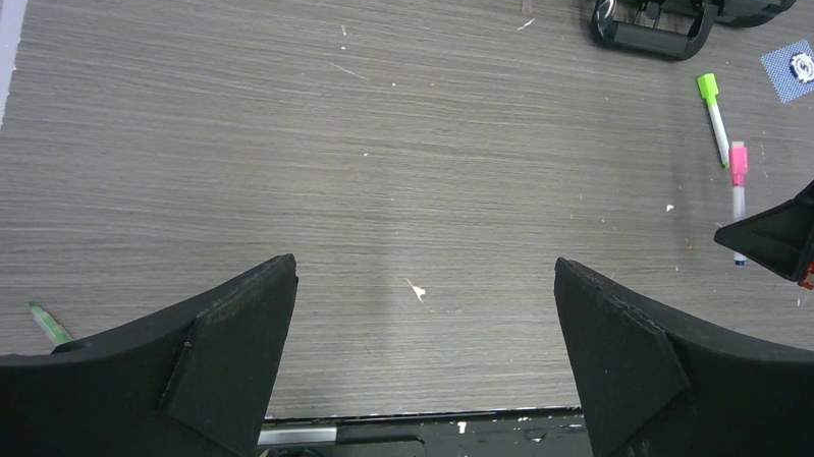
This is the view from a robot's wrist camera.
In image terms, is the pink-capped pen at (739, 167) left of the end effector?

Nope.

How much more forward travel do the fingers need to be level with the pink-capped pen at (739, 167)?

Approx. 24.5 centimetres.

